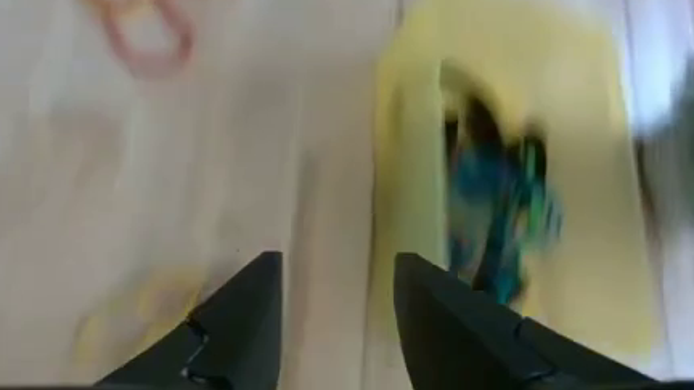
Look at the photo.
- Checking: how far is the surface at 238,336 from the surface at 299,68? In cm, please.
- around 23.6 cm
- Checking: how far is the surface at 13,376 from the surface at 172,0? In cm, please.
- around 18.8 cm
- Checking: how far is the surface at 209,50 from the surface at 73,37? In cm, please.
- around 6.5 cm
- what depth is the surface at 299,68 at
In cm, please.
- around 28.7 cm
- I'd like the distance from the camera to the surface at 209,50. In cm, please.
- around 26.4 cm
